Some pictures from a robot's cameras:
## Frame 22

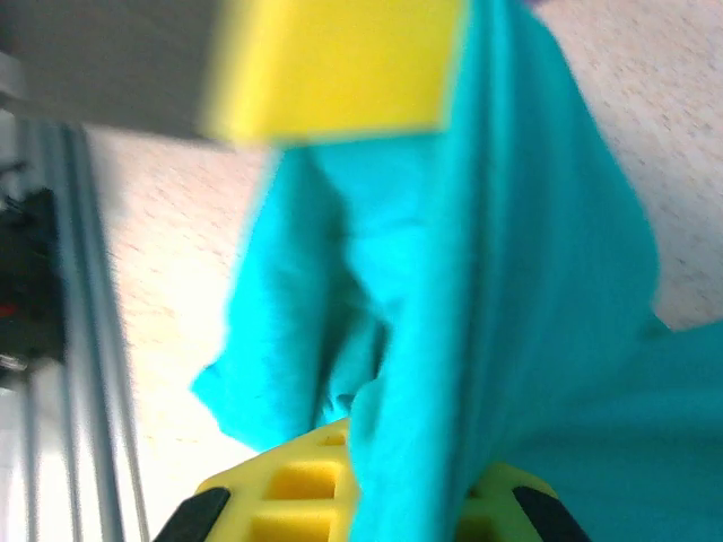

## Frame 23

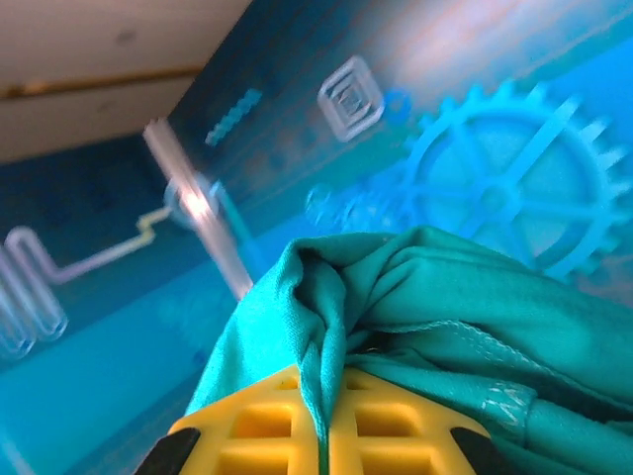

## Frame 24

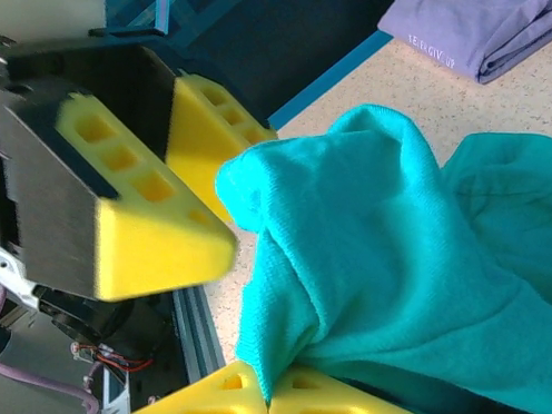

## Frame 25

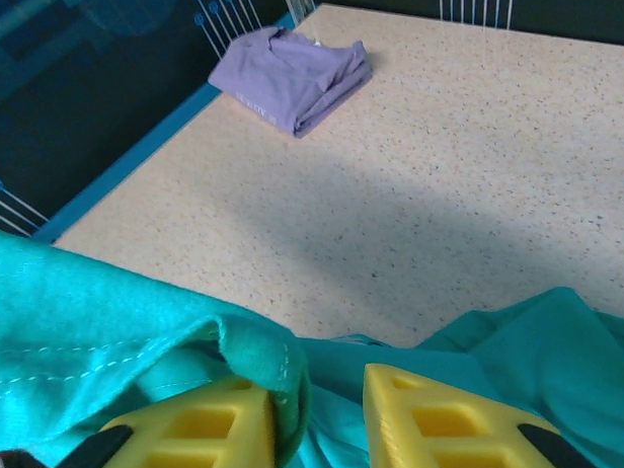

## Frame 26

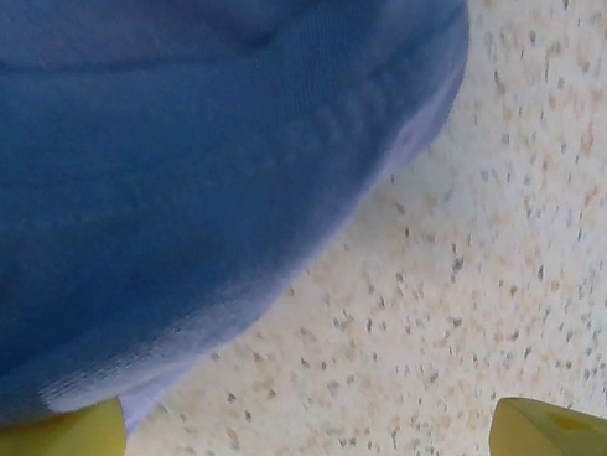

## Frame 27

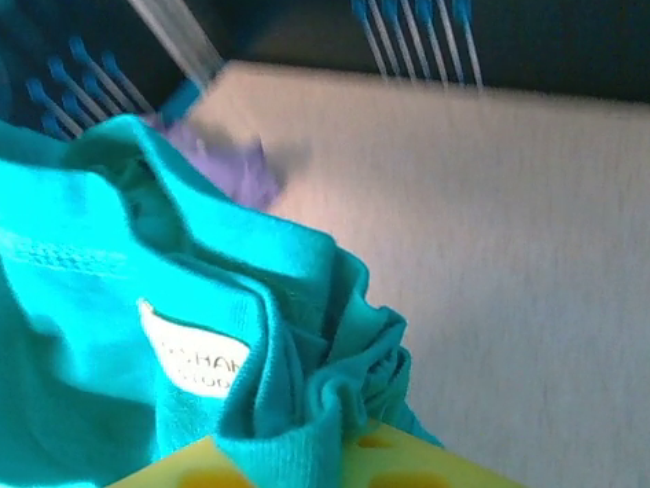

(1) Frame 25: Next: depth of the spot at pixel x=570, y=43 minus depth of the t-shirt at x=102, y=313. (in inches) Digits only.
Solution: 16.3
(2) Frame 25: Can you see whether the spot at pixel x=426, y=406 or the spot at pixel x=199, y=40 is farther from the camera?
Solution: spot at pixel x=199, y=40
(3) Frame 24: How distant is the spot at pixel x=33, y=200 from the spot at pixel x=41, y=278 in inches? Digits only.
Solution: 1.1
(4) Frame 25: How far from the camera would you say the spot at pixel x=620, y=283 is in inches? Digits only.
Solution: 13.2
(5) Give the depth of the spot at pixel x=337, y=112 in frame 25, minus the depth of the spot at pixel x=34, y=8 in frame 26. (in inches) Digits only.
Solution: 18.9
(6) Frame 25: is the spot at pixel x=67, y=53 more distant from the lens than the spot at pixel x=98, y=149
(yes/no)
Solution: no
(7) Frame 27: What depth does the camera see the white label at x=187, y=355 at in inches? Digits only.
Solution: 4.0
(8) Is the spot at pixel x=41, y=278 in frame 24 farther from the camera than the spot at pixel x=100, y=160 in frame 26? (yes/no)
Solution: yes
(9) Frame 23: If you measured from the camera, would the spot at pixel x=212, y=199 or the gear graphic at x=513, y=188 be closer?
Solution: gear graphic at x=513, y=188
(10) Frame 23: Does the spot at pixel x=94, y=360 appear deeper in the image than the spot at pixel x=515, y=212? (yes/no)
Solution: yes
